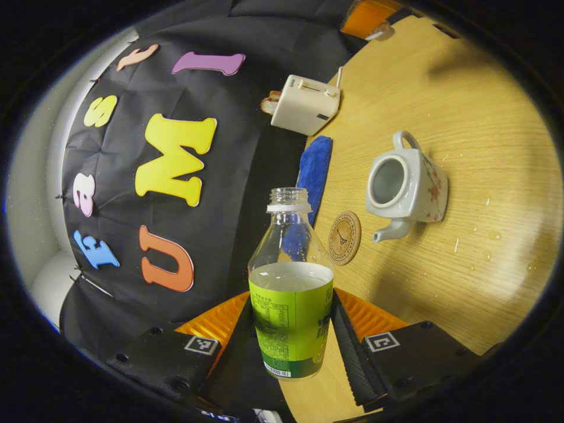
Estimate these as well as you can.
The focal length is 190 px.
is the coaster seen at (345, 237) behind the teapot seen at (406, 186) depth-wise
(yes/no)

yes

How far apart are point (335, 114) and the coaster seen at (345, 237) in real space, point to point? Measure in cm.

Around 37.1 centimeters, point to point.

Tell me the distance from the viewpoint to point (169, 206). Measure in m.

I'd say 0.543 meters.

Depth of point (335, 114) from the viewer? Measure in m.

It's 0.419 meters away.

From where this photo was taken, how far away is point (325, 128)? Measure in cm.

It's 47.3 centimeters away.

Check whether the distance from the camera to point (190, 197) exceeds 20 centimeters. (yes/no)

yes

